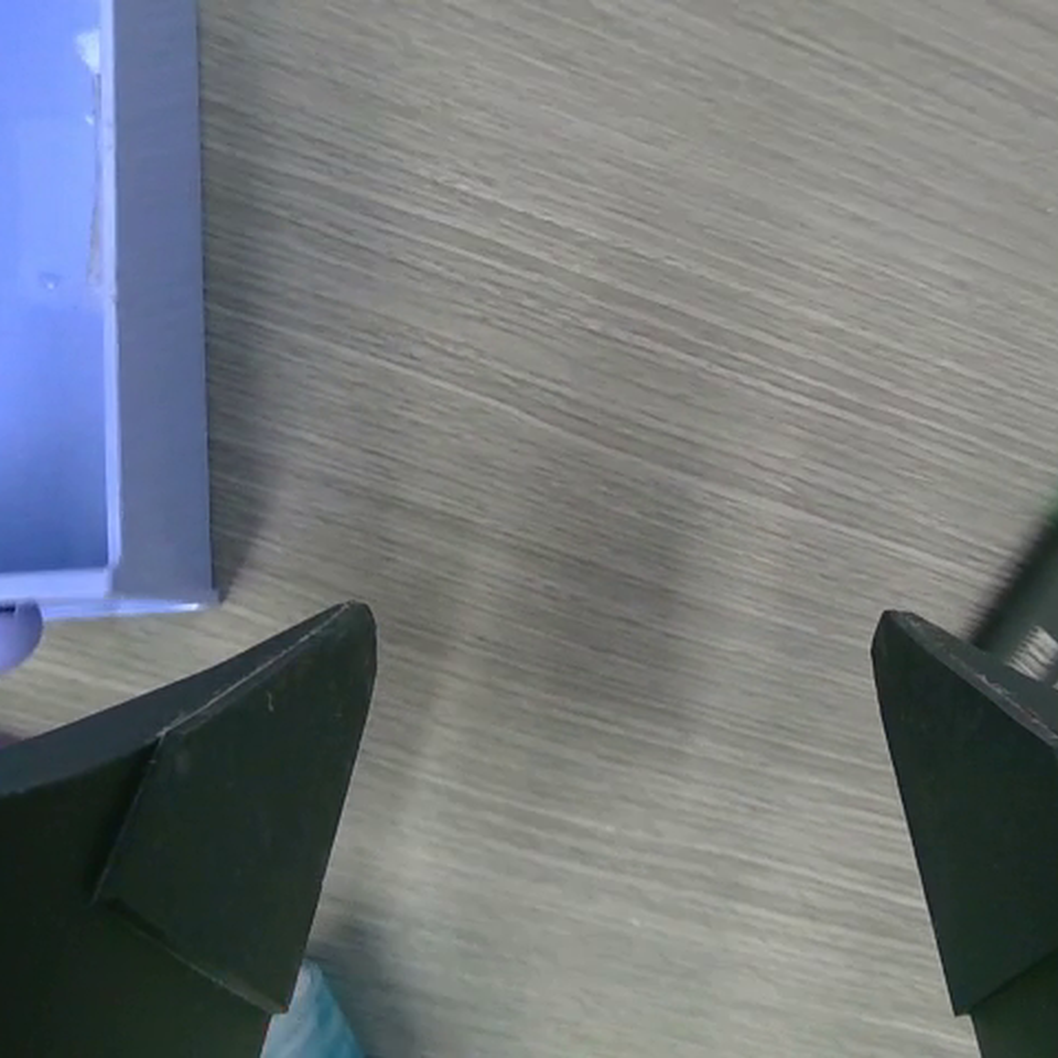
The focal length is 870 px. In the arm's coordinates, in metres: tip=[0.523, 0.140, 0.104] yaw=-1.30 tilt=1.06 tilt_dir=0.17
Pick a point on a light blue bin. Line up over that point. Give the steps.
Light blue bin: at (67, 353)
Going straight down, the gripper lands at: (567, 649)
Offset right in the picture ≈ -0.128 m
Offset up in the picture ≈ 0.071 m
Picture right, in the arm's axes = (cos(yaw), sin(yaw)) = (cos(-1.30), sin(-1.30)) = (0.267, -0.964)
Picture up, in the arm's axes = (-sin(yaw), cos(yaw)) = (0.964, 0.267)
Move = offset right × picture right + offset up × picture up = -0.128 × (0.267, -0.964) + 0.071 × (0.964, 0.267) = (0.034, 0.142) m
Goal = tip + move = (0.523, 0.140) + (0.034, 0.142) = (0.557, 0.282) m
Distance to move = √(0.034² + 0.142²) = 0.146 m
Lined up before the move (within 0.02 m)? 0.146 ≥ 0.02, so no
